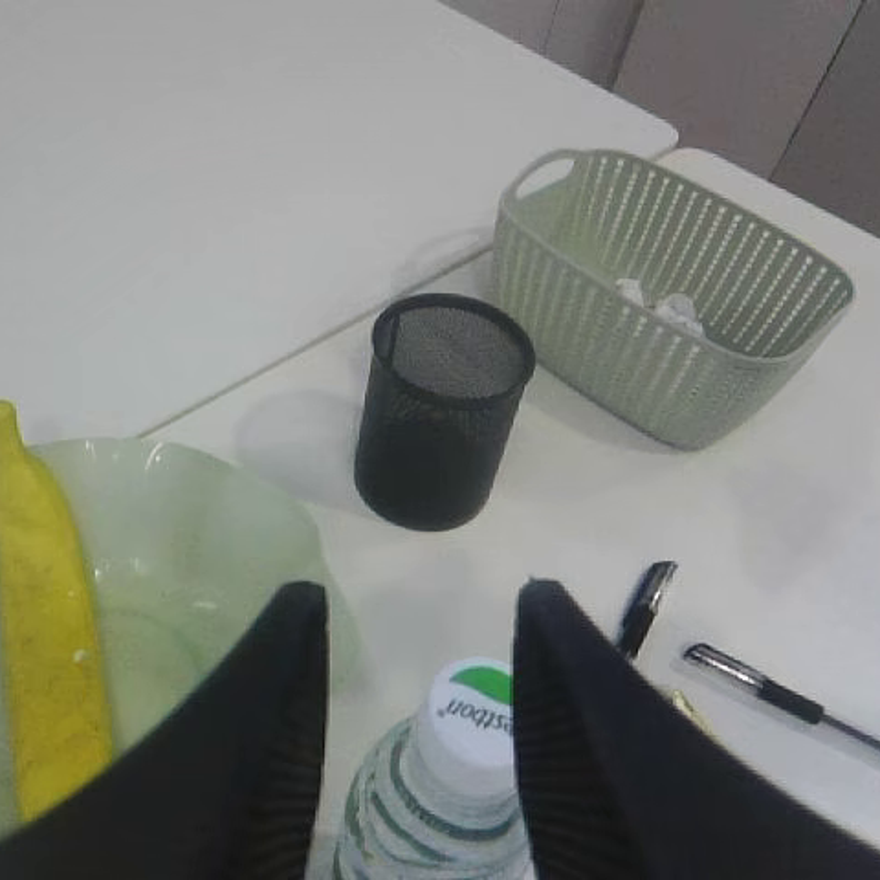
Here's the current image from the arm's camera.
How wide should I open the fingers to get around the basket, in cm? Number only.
20.8
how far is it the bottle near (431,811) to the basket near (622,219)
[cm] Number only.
51.3
